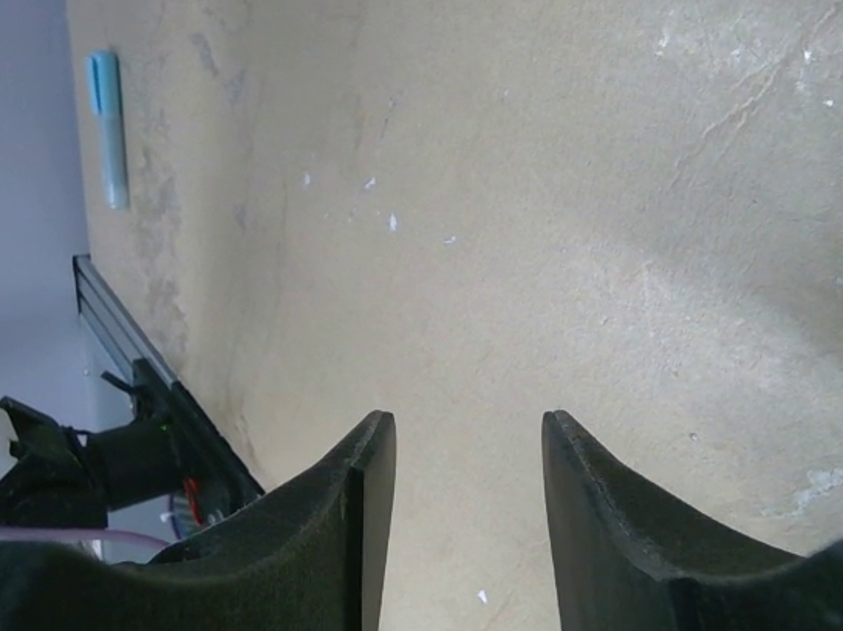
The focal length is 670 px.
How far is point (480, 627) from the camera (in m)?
0.30
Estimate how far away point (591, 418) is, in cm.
22.3
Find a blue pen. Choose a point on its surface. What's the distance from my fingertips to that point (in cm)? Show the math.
Where the fingertips would meet: at (467, 422), depth ~ 15.0 cm
Blue pen: at (104, 79), depth ~ 49.2 cm
Forward = object depth - fingertip depth = 49.2 - 15.0 = 34.2 cm
Right of the fingertips ~ -27.3 cm
Down from the fingertips ~ -21.8 cm
Straight-line distance = sqrt(forward**2 + right**2 + down**2) = sqrt(34.2**2 + (-27.3)**2 + (-21.8)**2) = 48.9 cm
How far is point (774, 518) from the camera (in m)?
0.18
